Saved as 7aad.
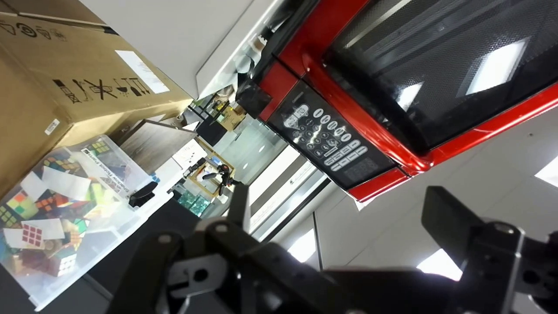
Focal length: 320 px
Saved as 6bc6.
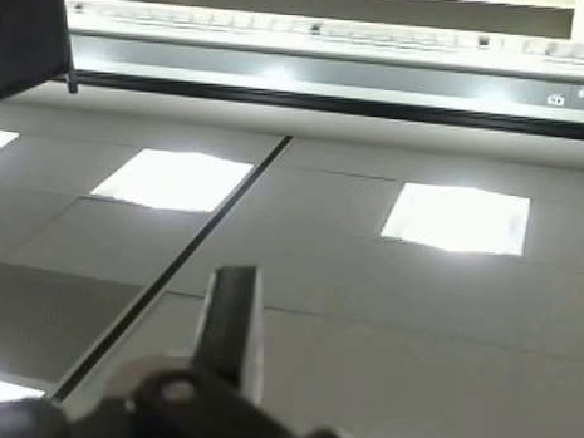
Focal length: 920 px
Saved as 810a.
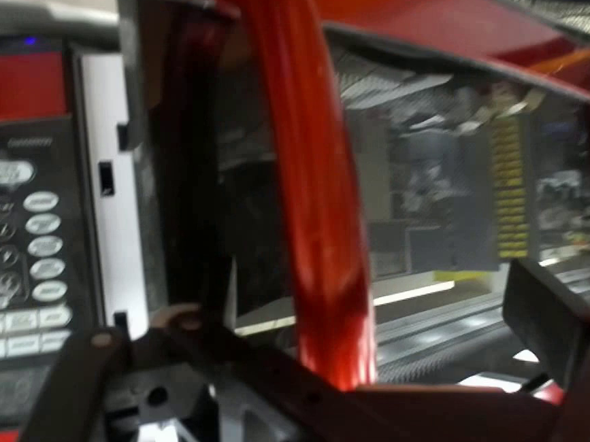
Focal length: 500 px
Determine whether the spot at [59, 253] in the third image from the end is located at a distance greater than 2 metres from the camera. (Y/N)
N
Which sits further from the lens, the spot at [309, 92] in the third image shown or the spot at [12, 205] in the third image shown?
The spot at [12, 205] in the third image shown
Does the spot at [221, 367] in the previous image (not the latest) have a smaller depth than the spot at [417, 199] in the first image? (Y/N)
Y
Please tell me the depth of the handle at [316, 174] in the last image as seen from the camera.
0.13 metres
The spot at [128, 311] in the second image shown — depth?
2.79 metres
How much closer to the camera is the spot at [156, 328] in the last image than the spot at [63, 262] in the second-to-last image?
2.92 metres
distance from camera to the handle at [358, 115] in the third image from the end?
0.37 metres
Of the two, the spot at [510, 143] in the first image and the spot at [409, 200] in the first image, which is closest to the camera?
The spot at [510, 143] in the first image
